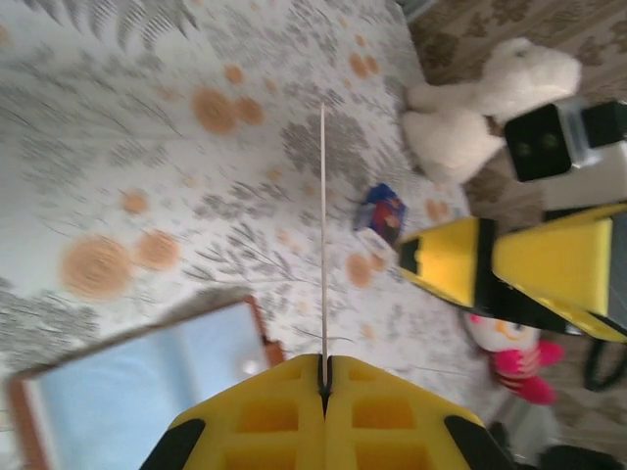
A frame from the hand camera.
Prompt: Of the two, the pink toy @ x=518, y=361 and point x=502, y=318, which is closest to the camera?
Response: Point x=502, y=318.

Prompt: Not the pixel distance, the real one: how far is the pink toy @ x=518, y=361 from point x=503, y=154?
Response: 358 mm.

Prompt: the camera and point x=344, y=216 less than 250 mm apart?
Response: No.

Prompt: What's the distance from my viewpoint to point x=37, y=289?
Response: 221 mm.

Prompt: Q: distance between point x=344, y=216 and point x=37, y=289?
Response: 292 mm.

Prompt: Is point x=517, y=291 more distant from the camera than 470 mm?
Response: No.

